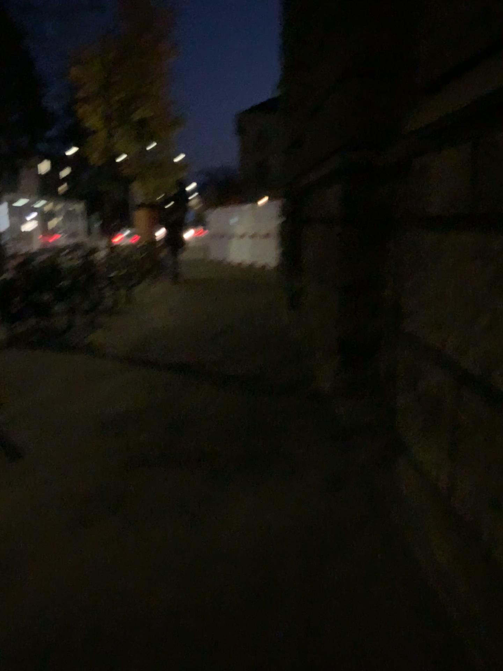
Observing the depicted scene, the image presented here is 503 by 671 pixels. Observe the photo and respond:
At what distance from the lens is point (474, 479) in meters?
1.88

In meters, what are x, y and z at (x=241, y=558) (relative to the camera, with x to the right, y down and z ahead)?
(-0.04, 0.93, 2.27)

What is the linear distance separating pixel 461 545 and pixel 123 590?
124 centimetres

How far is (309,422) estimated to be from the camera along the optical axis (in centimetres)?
375

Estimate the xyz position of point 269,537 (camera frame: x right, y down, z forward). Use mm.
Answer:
(84, 901, 2420)

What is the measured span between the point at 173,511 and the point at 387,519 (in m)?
0.99

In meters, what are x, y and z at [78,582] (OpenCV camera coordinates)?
(-0.66, 0.97, 2.14)

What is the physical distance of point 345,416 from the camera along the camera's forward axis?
377cm

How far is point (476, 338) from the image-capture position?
185 cm

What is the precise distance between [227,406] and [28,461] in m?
1.44

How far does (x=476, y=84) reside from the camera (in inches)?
72.8

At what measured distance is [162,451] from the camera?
3.36 m

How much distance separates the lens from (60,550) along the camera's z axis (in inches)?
92.6

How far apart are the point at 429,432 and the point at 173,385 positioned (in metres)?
2.78

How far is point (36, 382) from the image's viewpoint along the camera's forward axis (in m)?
4.89

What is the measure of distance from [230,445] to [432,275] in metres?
1.73

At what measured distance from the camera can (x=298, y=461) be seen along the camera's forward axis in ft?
10.4
